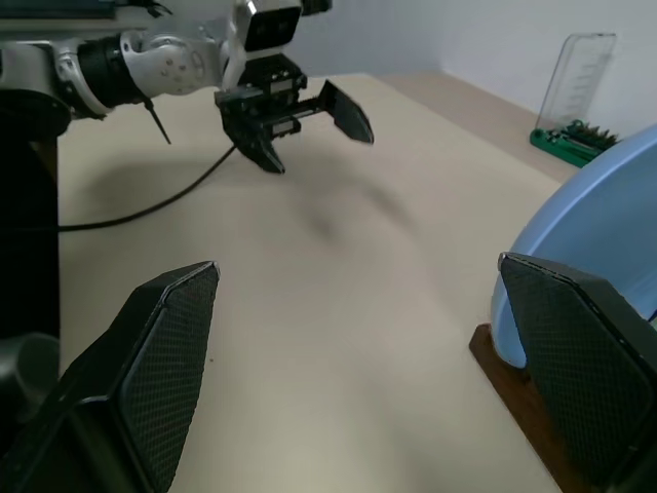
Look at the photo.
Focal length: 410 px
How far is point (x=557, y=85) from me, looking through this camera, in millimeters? 616 mm
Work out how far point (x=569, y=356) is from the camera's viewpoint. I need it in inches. 2.9 in
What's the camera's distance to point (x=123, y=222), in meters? 0.397 m
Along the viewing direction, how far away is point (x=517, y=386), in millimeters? 266 mm
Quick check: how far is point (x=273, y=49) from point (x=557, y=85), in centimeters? 50.7 cm
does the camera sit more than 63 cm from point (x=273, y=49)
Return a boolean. False
